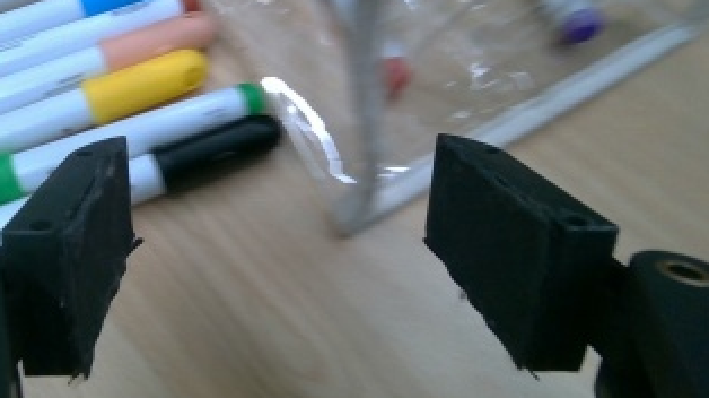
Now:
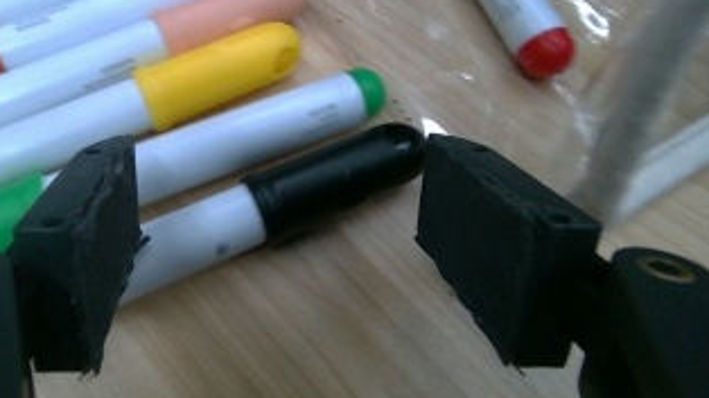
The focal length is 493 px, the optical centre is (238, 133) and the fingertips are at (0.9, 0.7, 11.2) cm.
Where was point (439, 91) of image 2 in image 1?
[310, 99]
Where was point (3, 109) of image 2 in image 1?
out of view
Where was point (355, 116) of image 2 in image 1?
[238, 116]
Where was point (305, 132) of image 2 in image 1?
[201, 126]
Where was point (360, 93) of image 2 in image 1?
[243, 101]
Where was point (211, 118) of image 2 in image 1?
[135, 116]
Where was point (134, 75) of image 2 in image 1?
[82, 85]
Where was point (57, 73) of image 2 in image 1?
[26, 83]
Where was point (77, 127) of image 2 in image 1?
[39, 122]
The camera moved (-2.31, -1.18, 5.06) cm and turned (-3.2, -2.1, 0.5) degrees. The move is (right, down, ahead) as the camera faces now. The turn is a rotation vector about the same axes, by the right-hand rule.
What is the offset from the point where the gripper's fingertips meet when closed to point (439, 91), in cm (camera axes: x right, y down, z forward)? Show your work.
Match in image 1: (310, 99)
Lens distortion: small
Corrected for the turn = (310, 99) rotated by (3.2, 2.1, -0.5) degrees = (329, 70)
Shift in x = 329 - 439 = -110 px
Pixels from centre = 329 - 238 = 91 px
Depth = (focal length · move right - pixels from centre · move ahead) / shift = (493 · (-2.31) - 91 · 5.06) / (-110) = (-1138.83 - 460.46) / (-110) = -1599.29 / (-110) = 14.5 cm
Right of the camera = (x - centre x) · depth / focal length = (439 - 238) · 14.5 / 493 = 5.9 cm
Down from the camera = (y - centre y) · depth / focal length = (91 - 133) · 14.5 / 493 = -1.2 cm
From the fingertips = (right, down, depth) - fingertips = (5.9, -1.2, 14.5) - (0.9, 0.7, 11.2) = (5.0, -1.9, 3.3) cm
Between the fingers? no
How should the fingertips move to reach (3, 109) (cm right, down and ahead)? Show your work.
Match in image 1: out of view, so can't triangulate
Estimated depth ≈ 12.4 cm
Right of the camera = (x - centre x) · depth / focal length = (3 - 238) · 12.4 / 493 = -5.9 cm
Down from the camera = (y - centre y) · depth / focal length = (109 - 133) · 12.4 / 493 = -0.6 cm
From the fingertips = (right, down, depth) - fingertips = (-5.9, -0.6, 12.4) - (0.9, 0.7, 11.2) = (-6.8, -1.3, 1.2) cm
Between the fingers? no
